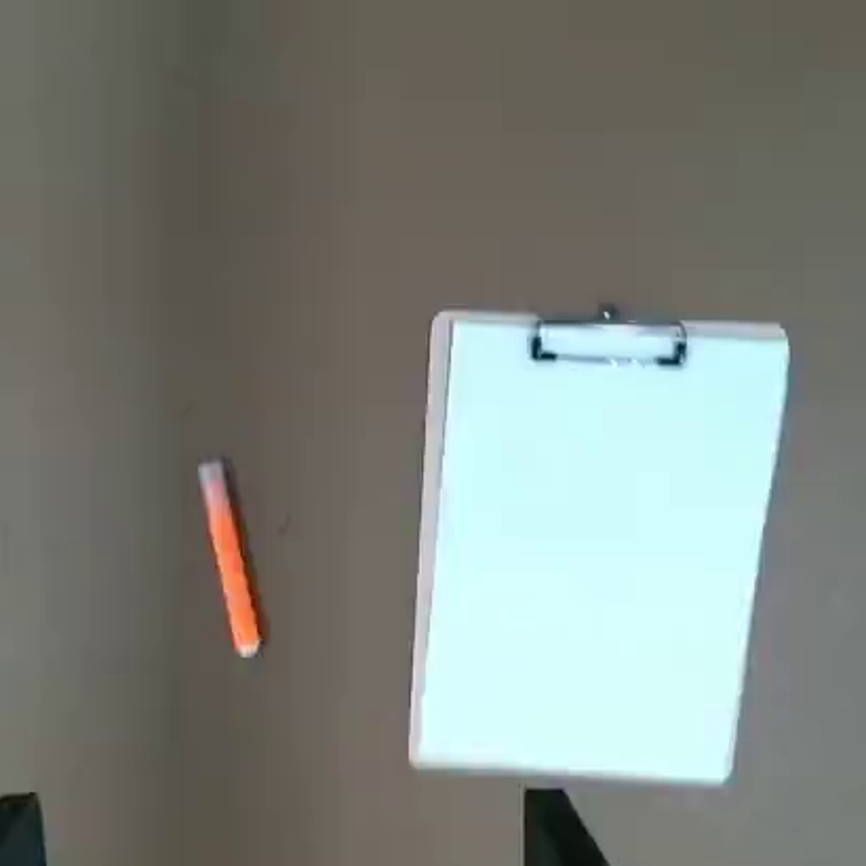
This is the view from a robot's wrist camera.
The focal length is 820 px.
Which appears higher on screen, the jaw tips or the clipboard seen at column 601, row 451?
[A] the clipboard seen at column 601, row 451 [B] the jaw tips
[A]
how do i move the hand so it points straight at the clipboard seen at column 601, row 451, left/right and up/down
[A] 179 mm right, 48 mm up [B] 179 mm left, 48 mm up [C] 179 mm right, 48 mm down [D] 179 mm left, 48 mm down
[A]
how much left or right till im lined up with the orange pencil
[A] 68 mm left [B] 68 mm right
[A]
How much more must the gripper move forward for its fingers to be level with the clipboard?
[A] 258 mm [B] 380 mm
[B]
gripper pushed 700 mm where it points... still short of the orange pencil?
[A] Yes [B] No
[B]
